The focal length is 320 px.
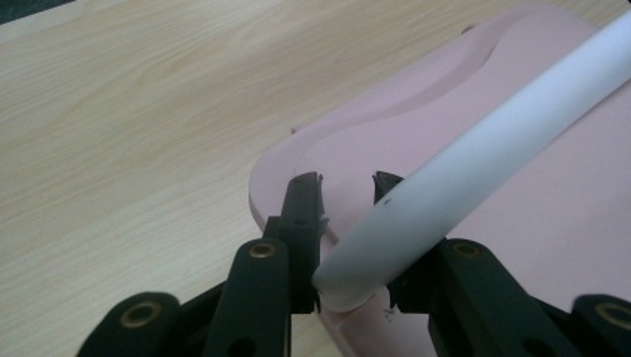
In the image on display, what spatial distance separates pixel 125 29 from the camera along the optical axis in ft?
1.06

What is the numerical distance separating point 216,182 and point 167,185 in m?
0.04

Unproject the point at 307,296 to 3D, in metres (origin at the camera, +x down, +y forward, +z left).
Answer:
(0.029, 0.078, 0.002)

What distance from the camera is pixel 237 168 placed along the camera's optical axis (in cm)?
30.2

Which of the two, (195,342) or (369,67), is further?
(369,67)

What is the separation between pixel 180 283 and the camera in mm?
273

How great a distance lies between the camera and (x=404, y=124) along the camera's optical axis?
0.15 metres

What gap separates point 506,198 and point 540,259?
0.093 feet

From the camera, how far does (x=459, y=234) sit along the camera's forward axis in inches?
5.26

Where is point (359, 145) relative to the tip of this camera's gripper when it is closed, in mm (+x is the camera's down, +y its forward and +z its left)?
(-22, 27, -9)

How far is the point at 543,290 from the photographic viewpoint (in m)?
0.12

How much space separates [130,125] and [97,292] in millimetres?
148

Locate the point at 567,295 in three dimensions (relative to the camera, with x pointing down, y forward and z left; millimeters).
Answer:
(46, 125, -98)

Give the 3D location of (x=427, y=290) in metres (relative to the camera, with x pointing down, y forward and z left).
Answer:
(0.028, 0.080, -0.028)

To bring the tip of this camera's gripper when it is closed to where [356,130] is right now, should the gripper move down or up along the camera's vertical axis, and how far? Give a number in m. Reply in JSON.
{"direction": "up", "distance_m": 0.029}

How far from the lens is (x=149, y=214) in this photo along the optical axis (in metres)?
0.28

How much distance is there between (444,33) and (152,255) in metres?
0.38

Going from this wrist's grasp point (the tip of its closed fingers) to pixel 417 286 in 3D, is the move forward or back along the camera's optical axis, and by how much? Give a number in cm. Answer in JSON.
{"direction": "back", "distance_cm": 3.3}

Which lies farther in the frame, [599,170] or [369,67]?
[369,67]

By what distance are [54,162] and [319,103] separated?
248mm

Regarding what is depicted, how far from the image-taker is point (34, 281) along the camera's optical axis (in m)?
0.26

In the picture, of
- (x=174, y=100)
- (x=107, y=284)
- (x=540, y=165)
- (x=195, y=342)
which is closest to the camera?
(x=195, y=342)

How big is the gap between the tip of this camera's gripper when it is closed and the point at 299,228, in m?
0.04

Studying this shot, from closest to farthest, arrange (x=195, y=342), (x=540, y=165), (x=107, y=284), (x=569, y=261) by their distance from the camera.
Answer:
(x=195, y=342) → (x=569, y=261) → (x=540, y=165) → (x=107, y=284)

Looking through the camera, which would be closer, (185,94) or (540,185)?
(540,185)

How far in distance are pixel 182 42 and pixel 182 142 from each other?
10.8cm

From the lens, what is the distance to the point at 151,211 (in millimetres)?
284
